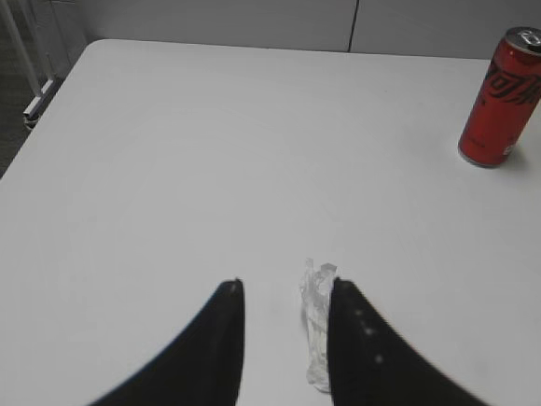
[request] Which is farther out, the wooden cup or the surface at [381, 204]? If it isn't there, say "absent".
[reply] absent
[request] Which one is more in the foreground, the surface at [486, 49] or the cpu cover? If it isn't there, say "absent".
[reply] absent
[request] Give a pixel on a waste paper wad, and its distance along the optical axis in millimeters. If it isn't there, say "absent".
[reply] [318, 329], 377 millimetres
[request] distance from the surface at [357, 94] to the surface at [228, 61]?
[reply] 192 millimetres.
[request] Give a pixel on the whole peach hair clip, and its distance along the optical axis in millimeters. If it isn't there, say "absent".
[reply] absent
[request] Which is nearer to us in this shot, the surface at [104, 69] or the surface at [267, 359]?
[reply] The surface at [267, 359].
